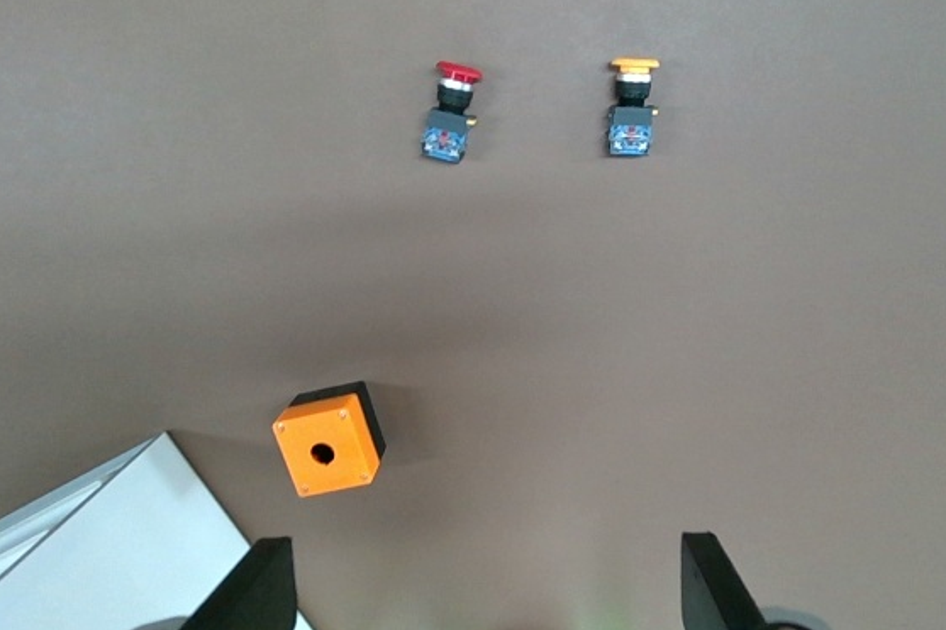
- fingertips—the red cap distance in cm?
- 44.2 cm
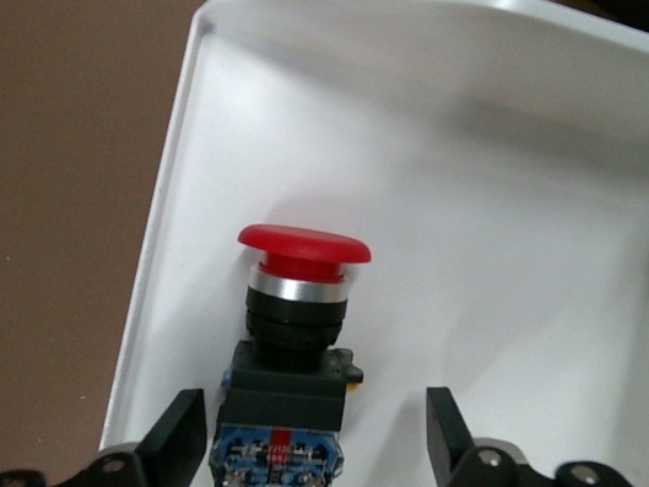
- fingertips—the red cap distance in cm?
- 6.7 cm
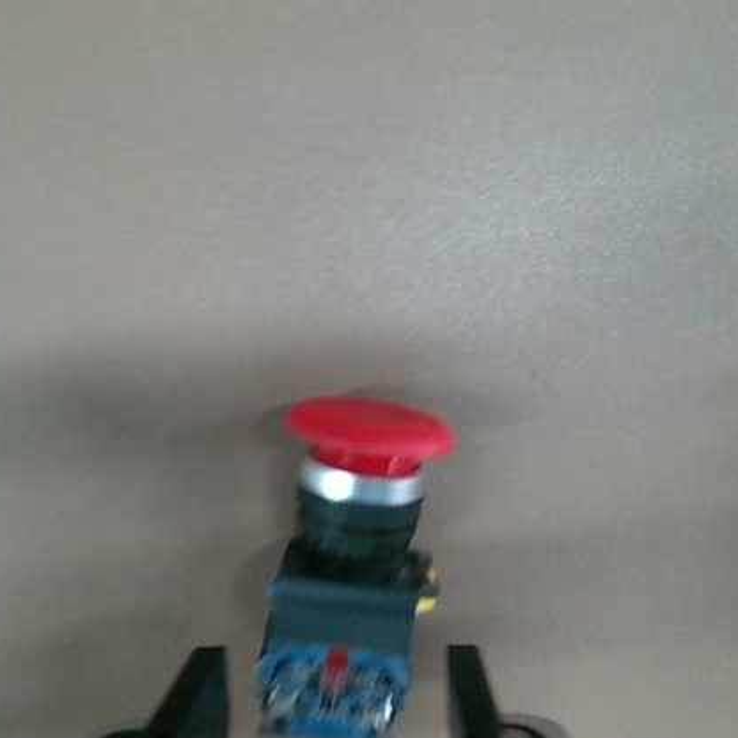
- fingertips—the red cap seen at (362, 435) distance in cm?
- 6.1 cm
